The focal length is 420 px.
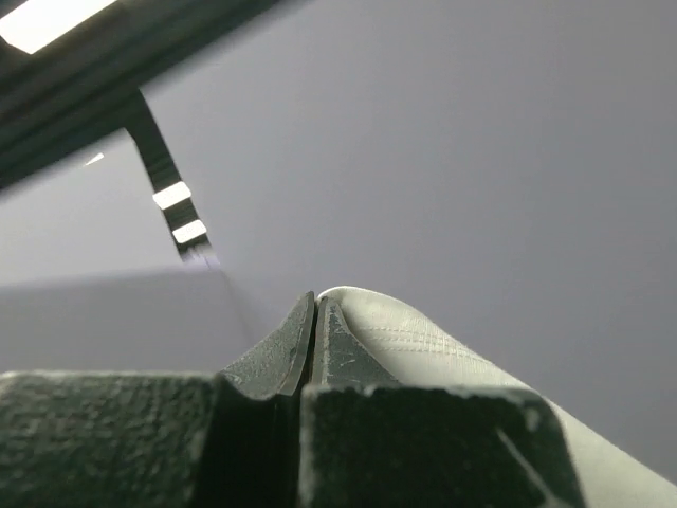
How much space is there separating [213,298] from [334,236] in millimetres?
227

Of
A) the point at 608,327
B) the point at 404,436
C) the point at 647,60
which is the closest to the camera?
the point at 404,436

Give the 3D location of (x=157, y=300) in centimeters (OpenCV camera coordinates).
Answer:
(-25.9, 6.2, 59.3)

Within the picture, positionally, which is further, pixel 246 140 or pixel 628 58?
pixel 246 140

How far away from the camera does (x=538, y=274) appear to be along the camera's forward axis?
573 millimetres

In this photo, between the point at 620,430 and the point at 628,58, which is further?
the point at 620,430

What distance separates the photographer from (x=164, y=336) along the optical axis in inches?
22.79

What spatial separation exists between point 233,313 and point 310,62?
16.31 inches

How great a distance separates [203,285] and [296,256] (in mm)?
162

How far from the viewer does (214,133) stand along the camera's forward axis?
655 millimetres

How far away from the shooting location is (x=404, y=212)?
0.60m

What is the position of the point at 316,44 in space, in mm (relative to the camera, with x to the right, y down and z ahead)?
(-29, -304, 592)

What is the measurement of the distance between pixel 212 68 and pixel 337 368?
2.188 ft

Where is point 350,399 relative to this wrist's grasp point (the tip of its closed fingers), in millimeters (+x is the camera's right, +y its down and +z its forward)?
(7, -6, -116)

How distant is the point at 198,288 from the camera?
66.3cm

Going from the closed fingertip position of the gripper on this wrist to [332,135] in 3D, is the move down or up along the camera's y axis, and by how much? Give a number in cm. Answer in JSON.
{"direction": "up", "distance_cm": 19.5}

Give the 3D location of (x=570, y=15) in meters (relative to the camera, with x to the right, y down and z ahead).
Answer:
(0.291, -0.301, 0.510)

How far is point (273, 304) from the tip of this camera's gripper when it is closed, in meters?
0.54

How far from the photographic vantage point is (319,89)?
1.976 feet

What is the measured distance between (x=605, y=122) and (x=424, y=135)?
0.744 ft

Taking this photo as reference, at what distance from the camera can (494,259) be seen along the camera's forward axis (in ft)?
1.92

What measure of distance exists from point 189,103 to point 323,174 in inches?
9.77

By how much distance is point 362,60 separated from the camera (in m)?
0.58

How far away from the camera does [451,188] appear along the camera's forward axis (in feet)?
1.91

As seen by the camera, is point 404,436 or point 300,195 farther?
point 300,195

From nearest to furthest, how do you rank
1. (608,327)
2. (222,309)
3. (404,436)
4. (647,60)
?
(404,436), (647,60), (608,327), (222,309)

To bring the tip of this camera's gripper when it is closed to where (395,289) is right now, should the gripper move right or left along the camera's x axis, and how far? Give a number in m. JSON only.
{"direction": "right", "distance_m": 0.094}
